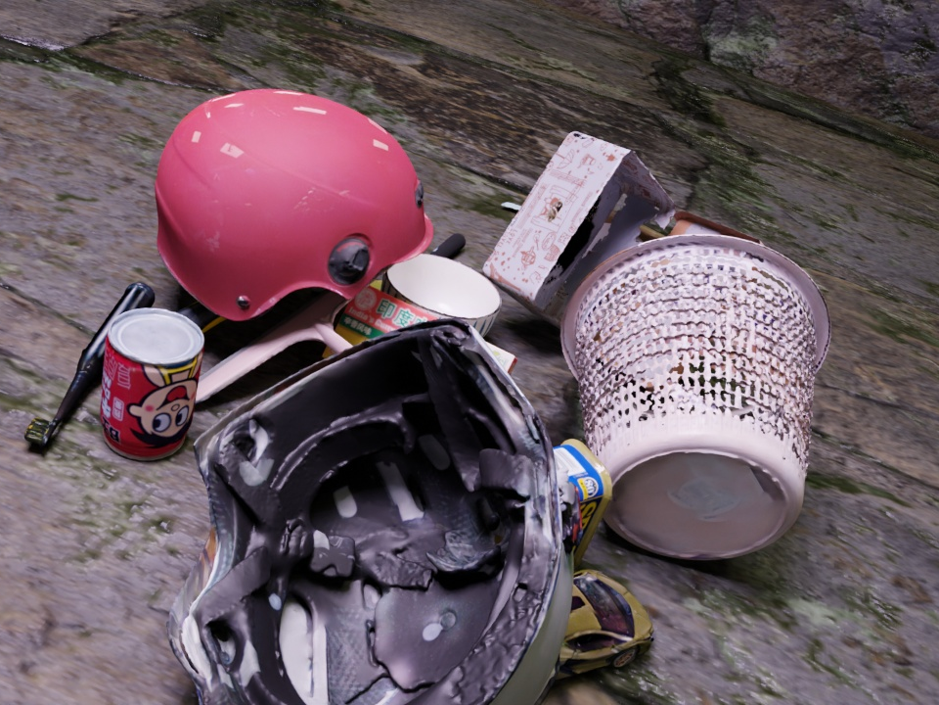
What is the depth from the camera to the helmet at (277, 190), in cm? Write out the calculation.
Edges: (157, 227), (432, 227)
Actual size parallel to the image plane ≈ 23.1 cm
Size in pixels = 432 − 157 = 275 px
Focal length ≈ 900 px
Distance = focal length × actual size / size in pixels = 900 × 23.1 / 275 = 75.6 cm
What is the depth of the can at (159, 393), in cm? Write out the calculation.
Edges: (159, 308), (138, 460)
Actual size parallel to the image plane ≈ 11.1 cm
Size in pixels = √((159 − 138)² + (460 − 308)²) = 153 px
Distance = focal length × actual size / size in pixels = 900 × 11.1 / 153 = 65.3 cm
